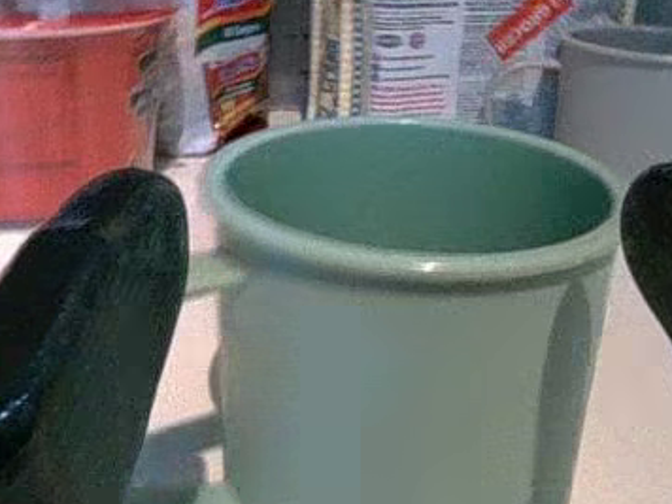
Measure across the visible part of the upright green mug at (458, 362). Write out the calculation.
True size ≈ 7.5 cm
Endpoints: (219, 362), (595, 362)
Size in the image = 595 - 219 = 376 px
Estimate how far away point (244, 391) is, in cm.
15.4
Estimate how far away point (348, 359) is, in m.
0.13
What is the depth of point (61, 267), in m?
0.07
